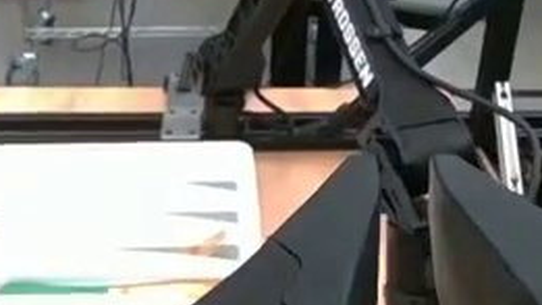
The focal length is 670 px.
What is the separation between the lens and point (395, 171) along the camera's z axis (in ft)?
1.563

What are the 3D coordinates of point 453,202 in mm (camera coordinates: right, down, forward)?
(24, 6, 87)

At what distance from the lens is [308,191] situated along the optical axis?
850 millimetres

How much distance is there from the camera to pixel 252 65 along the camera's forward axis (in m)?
0.818

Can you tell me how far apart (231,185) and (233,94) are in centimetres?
13.8

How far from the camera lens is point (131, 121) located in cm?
95.9

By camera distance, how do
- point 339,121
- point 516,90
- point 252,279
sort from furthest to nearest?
point 516,90 → point 339,121 → point 252,279

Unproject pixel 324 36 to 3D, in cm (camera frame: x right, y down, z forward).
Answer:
(11.5, -24.6, 140.4)

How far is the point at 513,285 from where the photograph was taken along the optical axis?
6.7 centimetres

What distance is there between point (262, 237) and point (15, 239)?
25.3 cm

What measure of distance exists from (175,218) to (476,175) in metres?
0.687

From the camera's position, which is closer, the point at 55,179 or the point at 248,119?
the point at 55,179

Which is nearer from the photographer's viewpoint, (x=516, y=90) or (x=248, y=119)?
(x=248, y=119)

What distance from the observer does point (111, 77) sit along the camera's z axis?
281.0cm

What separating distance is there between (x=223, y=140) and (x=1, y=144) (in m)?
0.280

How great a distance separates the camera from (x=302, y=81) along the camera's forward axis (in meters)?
1.397

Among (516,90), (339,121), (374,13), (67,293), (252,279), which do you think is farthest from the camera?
(516,90)

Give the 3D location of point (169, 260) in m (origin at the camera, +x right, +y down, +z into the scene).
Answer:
(-0.100, 0.107, 0.714)

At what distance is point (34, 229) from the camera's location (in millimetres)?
746

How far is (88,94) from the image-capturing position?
103.7 cm

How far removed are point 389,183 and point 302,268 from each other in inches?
16.52

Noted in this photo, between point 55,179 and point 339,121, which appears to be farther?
point 339,121

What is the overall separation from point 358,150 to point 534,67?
254.0 cm
